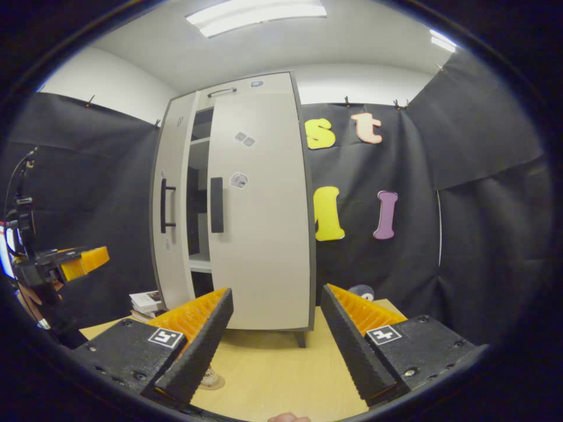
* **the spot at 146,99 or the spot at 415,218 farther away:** the spot at 146,99
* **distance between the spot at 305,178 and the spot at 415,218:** 85.0 centimetres
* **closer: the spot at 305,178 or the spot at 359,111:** the spot at 305,178
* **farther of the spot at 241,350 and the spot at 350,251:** the spot at 350,251
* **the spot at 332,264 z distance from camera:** 98.0 centimetres
